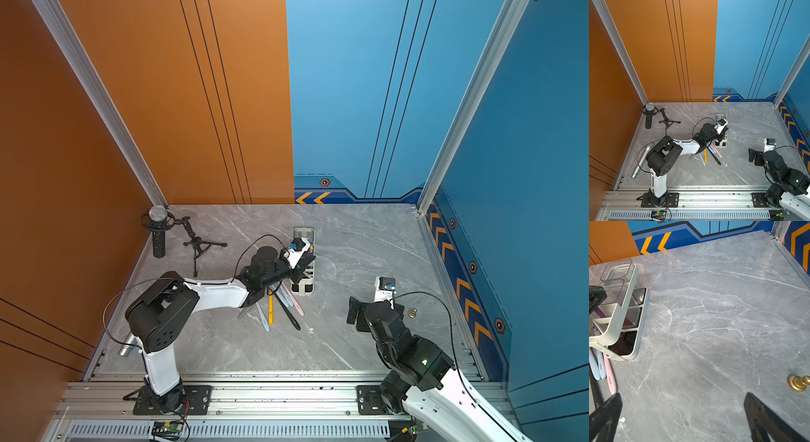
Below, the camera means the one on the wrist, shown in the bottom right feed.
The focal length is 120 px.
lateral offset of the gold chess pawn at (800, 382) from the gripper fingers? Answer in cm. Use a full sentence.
For the fingers to line up with the gold chess pawn at (800, 382), the hand should shift 20.5 cm to the right.
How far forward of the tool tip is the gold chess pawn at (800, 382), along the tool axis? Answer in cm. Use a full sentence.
The approach-axis offset between the TCP and the gold chess pawn at (800, 382) is 9.4 cm.
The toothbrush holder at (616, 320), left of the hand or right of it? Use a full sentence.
The side of the gripper that the toothbrush holder at (616, 320) is on is the left.
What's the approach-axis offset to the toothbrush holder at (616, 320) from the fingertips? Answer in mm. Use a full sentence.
Ignoring sideways offset, the toothbrush holder at (616, 320) is ahead of the fingertips along the gripper's pointing direction by 167 mm.
